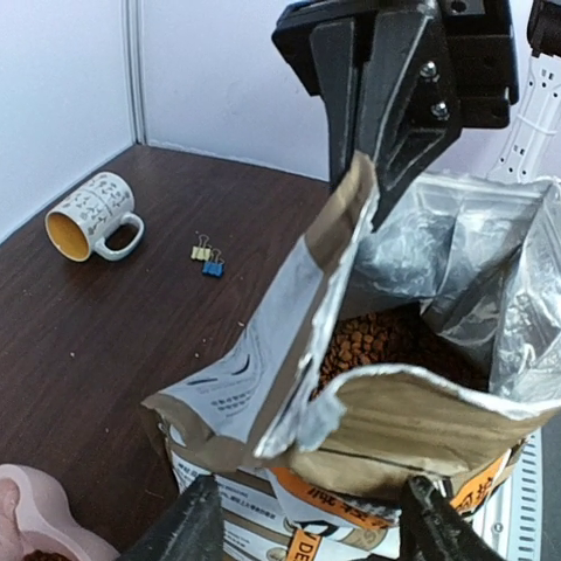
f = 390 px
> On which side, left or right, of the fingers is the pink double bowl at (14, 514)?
To reach the pink double bowl at (14, 514), the hand has to go left.
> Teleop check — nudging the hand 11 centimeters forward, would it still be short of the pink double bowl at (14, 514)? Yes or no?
No.
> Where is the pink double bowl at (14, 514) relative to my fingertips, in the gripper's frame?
The fingertips will meet the pink double bowl at (14, 514) after a gripper-frame move of 24.2 centimeters to the left, 17.2 centimeters down and 6.5 centimeters forward.
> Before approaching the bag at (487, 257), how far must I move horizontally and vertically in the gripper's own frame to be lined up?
The sideways and vertical offset from the gripper's axis to the bag at (487, 257) is 9.5 centimeters to the right and 2.3 centimeters up.
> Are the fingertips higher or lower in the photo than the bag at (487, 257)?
The fingertips are lower in the photo.
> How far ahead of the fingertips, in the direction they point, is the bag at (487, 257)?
Only counting the approach direction, the bag at (487, 257) is forward of the fingertip plane by 12.5 centimeters.
